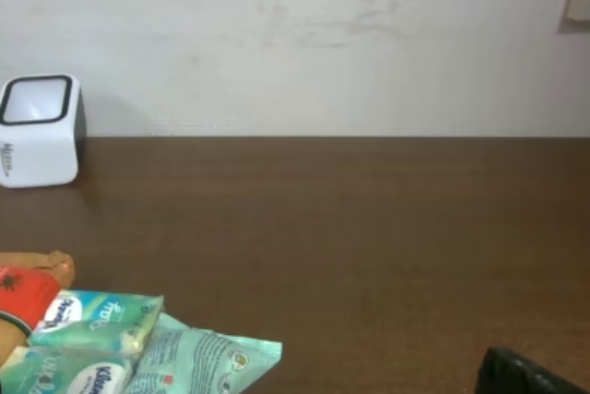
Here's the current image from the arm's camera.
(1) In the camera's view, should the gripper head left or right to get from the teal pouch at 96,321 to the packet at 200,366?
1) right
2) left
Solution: 1) right
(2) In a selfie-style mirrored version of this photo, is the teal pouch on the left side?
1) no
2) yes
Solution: 1) no
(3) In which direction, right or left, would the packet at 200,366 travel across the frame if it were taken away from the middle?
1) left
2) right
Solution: 1) left
